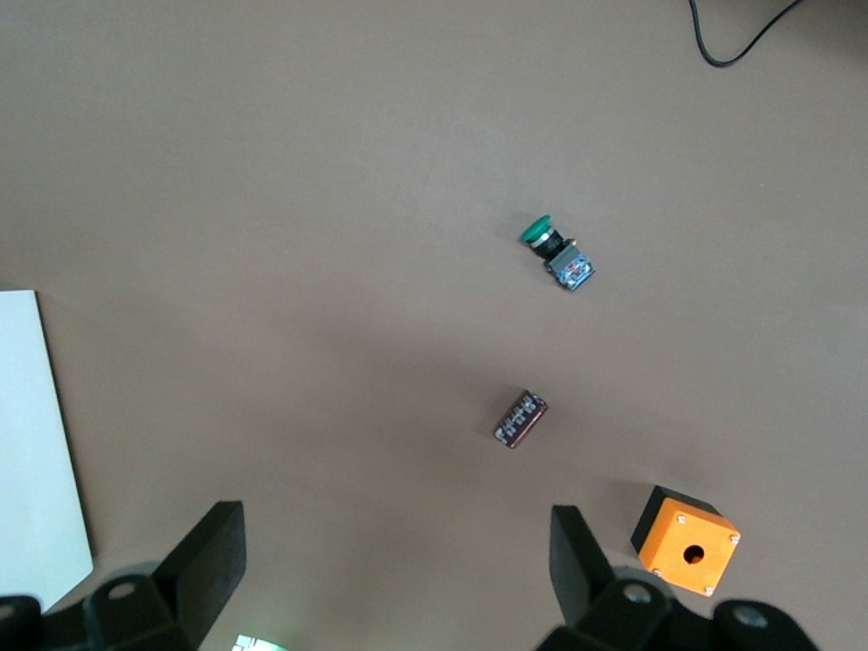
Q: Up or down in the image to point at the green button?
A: up
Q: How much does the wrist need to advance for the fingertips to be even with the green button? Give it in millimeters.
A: ~389 millimeters
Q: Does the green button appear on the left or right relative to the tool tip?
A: right
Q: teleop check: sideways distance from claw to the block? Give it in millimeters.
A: right: 107 millimeters
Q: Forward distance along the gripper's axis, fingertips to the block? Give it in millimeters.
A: ~395 millimeters
